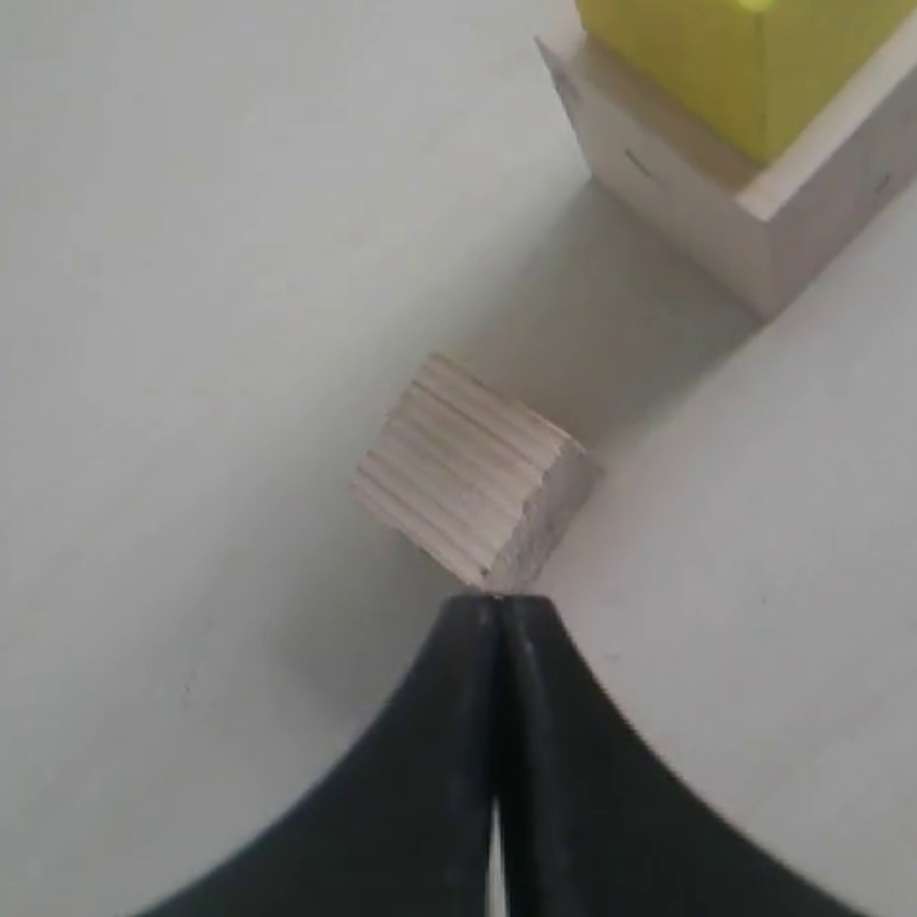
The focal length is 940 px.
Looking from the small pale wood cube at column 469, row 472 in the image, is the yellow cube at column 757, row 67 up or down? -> up
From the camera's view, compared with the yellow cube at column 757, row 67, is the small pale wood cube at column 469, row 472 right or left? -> left
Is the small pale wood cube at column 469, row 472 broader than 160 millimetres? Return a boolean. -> false
